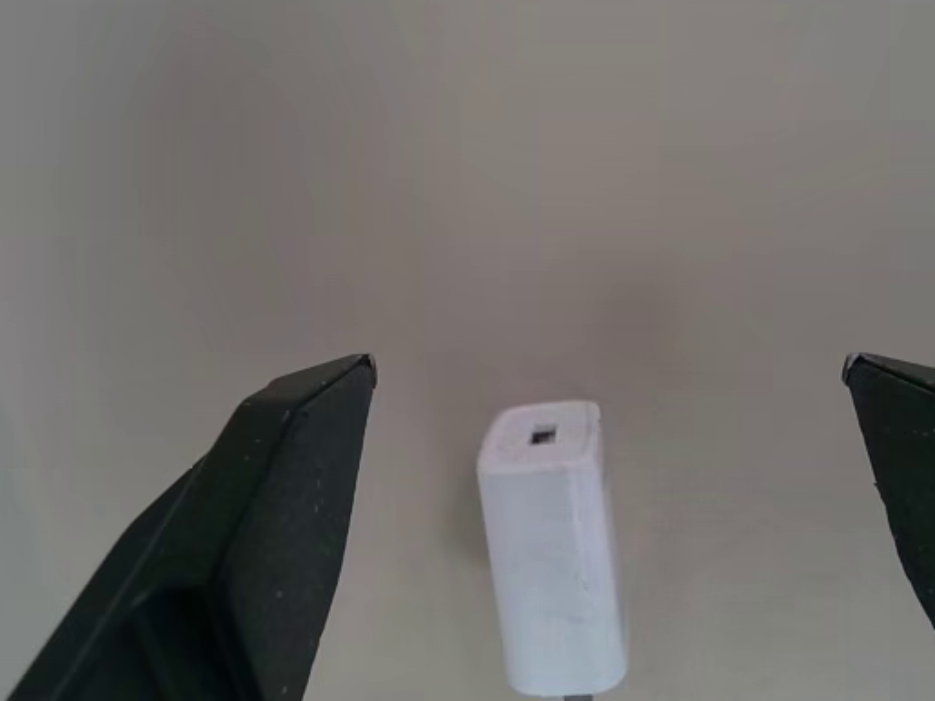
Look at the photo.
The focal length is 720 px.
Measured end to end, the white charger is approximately 2.4 in.
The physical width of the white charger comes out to 1.0 in.
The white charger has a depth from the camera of 5.6 in.
